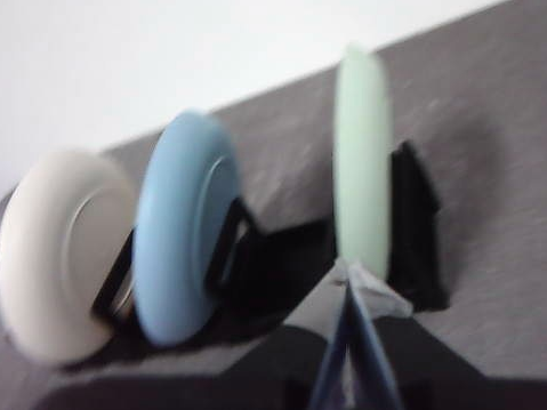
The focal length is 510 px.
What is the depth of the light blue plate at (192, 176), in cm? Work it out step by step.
Actual span: about 18.0 cm
Edges: (158, 343), (206, 117)
Span in the image = sqrt((206 - 158)^2 + (343 - 117)^2) = 231 px
Depth = focal length * actual span / span in the image = 510 * 18.0 / 231 = 39.7 cm
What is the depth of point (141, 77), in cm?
84.2
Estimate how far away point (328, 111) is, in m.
0.69
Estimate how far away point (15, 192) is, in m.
0.43
